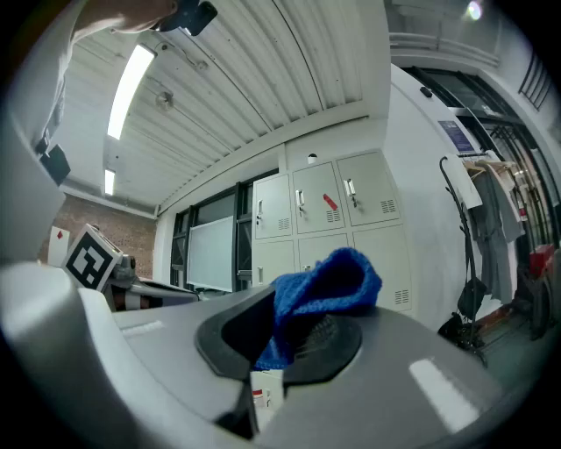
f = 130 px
1. Estimate how far from the lens point column 246, row 262 is. Tell me briefly.
1.806 metres, roughly.
2. How far does the camera sit from point column 263, row 238? Tell me briefly.
Its depth is about 0.817 metres.
3. Find the depth of point column 393, row 288. Tell me briefly.
Somewhere near 0.461 metres.
4. Check: point column 351, row 112 nearer than 2 metres to camera?
Yes.
5. Let me know the depth of point column 236, row 103. Tell me briefly.
1.152 metres or so.
6. Please tell me the depth of point column 175, row 159 as seen from the camera. Tell me briefly.
The depth is 1.787 metres.
